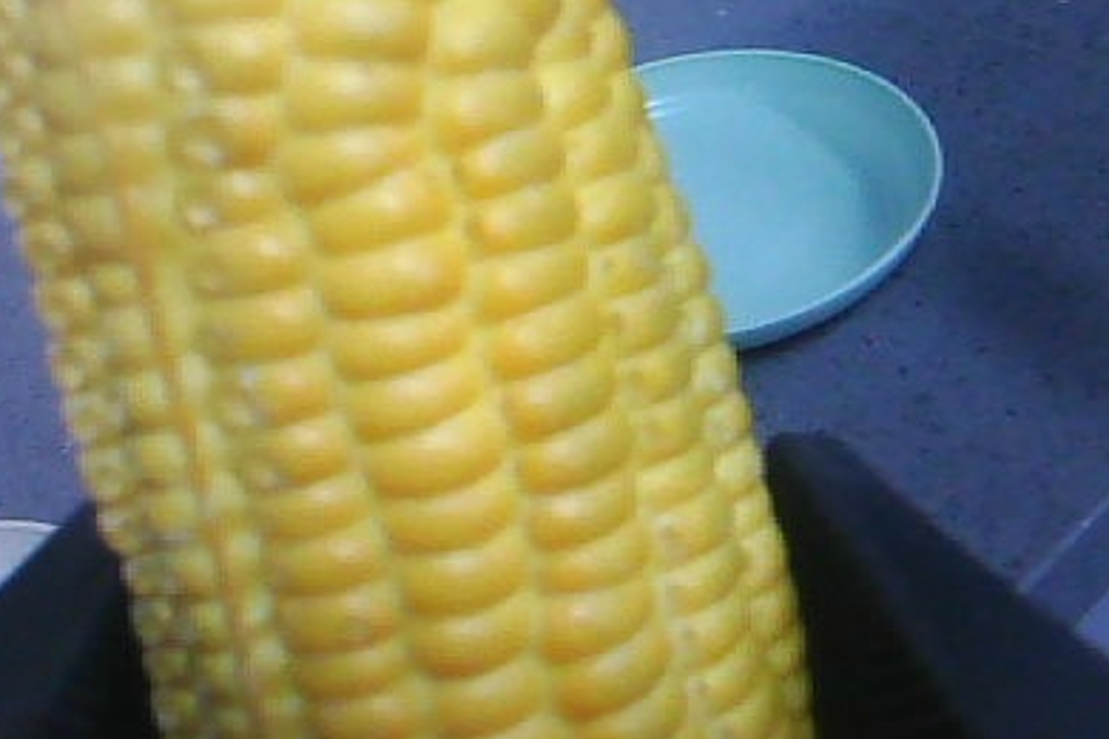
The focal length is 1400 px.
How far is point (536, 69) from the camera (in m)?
0.087
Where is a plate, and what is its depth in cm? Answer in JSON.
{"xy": [806, 166], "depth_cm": 61.2}
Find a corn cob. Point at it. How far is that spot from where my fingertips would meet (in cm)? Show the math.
Where the fingertips would meet: at (479, 534), depth ≈ 12.0 cm
Corn cob: at (396, 365), depth ≈ 8.2 cm
Forward = object depth − fingertip depth = 8.2 − 12.0 = -3.8 cm
Right of the fingertips ≈ -0.5 cm
Down from the fingertips ≈ -1.9 cm
Distance = √(forward² + right² + down²) = √((-3.8)² + (-0.5)² + (-1.9)²) = 4.3 cm
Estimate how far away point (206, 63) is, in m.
0.081
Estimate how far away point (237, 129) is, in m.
0.081
